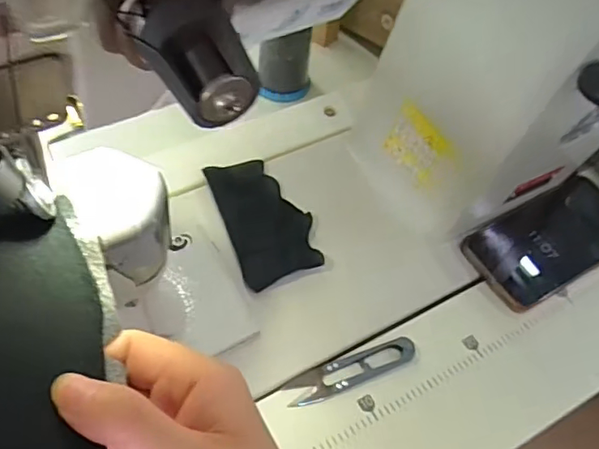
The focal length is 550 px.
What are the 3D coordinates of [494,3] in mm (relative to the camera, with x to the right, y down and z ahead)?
(118, -134, 341)

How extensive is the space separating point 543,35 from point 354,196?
0.644 feet

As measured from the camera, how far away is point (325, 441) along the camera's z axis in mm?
380

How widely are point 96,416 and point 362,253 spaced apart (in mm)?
300

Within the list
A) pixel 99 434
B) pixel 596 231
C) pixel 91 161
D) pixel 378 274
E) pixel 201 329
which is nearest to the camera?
pixel 99 434

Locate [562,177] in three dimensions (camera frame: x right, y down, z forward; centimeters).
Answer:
(23.1, -4.2, 50.0)

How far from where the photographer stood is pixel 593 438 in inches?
49.06

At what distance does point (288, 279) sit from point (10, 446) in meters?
0.271

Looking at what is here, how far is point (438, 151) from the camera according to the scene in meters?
0.414

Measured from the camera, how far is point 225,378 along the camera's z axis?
21.7 cm

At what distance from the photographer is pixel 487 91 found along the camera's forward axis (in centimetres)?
36.8

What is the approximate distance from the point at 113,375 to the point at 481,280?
13.35 inches

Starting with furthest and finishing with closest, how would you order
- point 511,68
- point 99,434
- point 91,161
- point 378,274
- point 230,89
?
point 378,274, point 511,68, point 91,161, point 99,434, point 230,89

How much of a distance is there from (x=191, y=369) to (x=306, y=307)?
0.734 feet

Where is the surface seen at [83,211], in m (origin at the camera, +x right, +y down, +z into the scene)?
(-0.096, -0.006, 0.240)

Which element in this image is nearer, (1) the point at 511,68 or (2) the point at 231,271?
(1) the point at 511,68

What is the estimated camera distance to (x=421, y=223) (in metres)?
0.461

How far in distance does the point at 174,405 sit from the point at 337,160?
0.314m

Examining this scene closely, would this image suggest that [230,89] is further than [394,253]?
No

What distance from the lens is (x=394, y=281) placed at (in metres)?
0.458

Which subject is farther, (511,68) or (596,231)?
(596,231)

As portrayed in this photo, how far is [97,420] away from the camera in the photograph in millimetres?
188

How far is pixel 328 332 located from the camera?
1.411 feet
